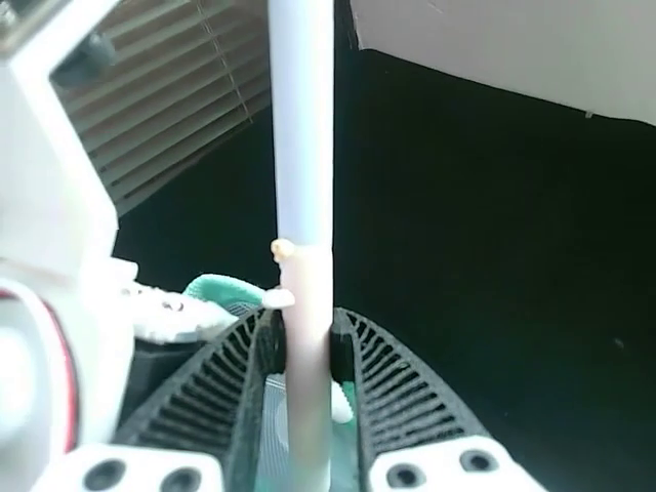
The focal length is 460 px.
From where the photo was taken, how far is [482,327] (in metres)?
0.380

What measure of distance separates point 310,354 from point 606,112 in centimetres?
50.3

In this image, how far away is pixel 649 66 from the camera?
1.430 ft

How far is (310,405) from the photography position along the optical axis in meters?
0.133

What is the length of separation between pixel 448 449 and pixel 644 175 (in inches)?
18.16

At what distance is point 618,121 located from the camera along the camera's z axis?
0.489 meters

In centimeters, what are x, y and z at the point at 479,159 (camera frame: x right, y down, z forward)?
(17.2, -8.8, 51.3)

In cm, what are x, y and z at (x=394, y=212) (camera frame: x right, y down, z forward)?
(7.6, -2.8, 49.7)

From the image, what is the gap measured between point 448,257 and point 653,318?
16.2 cm

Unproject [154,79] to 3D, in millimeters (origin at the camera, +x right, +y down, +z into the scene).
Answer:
(-179, -170, 497)

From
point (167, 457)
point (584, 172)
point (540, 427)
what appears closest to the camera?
point (167, 457)

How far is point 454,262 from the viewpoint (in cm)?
43.1

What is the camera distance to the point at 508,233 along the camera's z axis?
17.14 inches

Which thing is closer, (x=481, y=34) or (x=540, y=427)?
(x=540, y=427)

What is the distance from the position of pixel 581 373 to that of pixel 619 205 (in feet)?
0.572

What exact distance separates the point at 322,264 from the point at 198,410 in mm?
49

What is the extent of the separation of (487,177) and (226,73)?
321 mm

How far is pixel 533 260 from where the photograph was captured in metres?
0.408

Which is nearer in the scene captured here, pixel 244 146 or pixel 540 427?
pixel 540 427

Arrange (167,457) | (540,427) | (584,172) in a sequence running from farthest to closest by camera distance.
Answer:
(584,172) > (540,427) > (167,457)

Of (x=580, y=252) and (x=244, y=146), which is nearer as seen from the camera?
(x=580, y=252)

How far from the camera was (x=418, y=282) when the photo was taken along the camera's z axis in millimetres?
427

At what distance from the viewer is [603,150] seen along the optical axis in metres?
0.471
